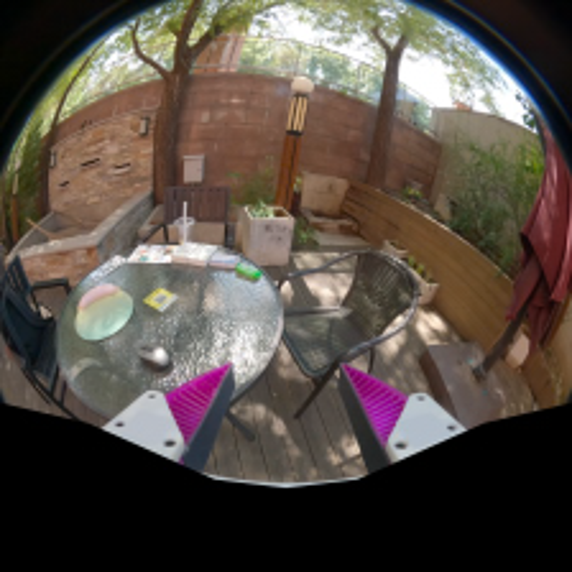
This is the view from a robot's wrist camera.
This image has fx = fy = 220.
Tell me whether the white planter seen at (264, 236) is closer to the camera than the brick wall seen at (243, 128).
Yes
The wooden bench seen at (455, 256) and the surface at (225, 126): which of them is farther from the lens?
The surface at (225, 126)
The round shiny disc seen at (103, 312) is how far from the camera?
1.6 feet
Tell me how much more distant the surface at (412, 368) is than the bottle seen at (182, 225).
2.0 feet
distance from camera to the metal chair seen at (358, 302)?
3.8 feet
